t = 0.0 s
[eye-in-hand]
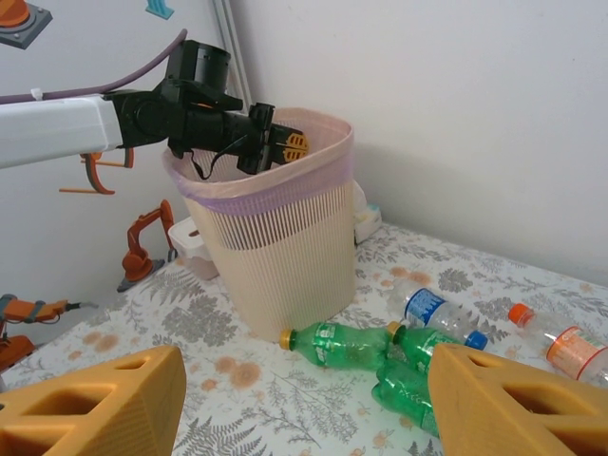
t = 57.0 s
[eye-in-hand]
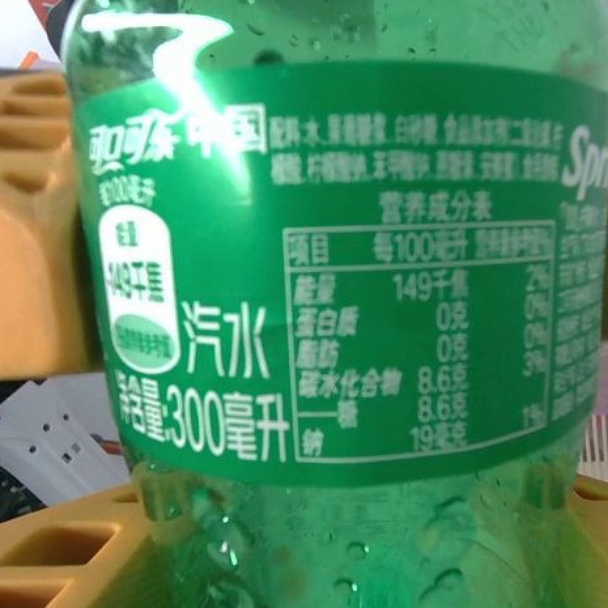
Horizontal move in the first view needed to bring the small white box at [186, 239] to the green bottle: right.
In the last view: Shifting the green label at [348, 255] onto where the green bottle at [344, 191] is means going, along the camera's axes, 0.0 cm to the left, 0.6 cm up and 0.1 cm back.
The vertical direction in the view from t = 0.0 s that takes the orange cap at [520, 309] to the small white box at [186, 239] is up.
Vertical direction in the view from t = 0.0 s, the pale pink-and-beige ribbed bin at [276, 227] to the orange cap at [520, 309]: down.
